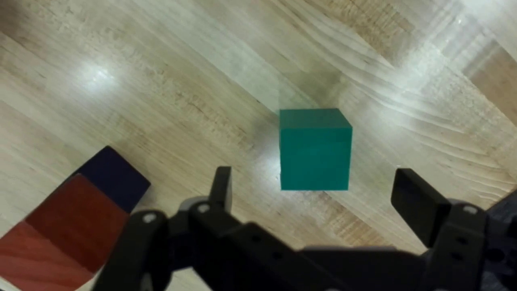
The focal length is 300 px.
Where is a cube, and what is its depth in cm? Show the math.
Pixel: (314, 157)
Opposite edges: (279, 149), (351, 149)
Size in pixels = 351 - 279 = 72 px
True size: about 4.4 cm
Distance = focal length * true size / size in pixels = 300 * 4.4 / 72 = 18.3 cm
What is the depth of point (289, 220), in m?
0.264
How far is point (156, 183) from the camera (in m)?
0.259
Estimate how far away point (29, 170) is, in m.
0.264
